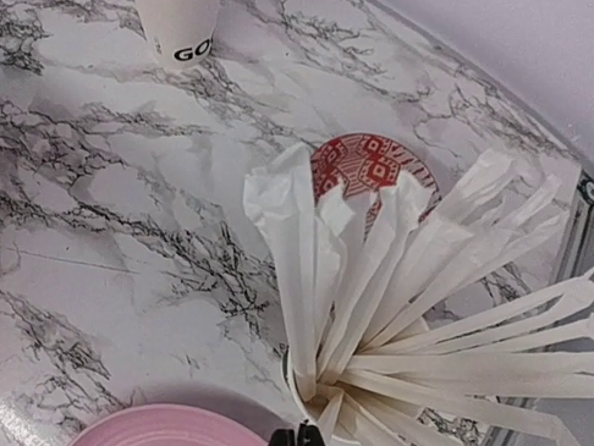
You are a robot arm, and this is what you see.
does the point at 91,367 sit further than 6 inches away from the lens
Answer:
yes
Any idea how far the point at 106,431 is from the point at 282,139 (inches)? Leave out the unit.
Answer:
11.3
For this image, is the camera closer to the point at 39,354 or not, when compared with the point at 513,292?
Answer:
yes
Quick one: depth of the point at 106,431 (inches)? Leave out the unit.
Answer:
10.2
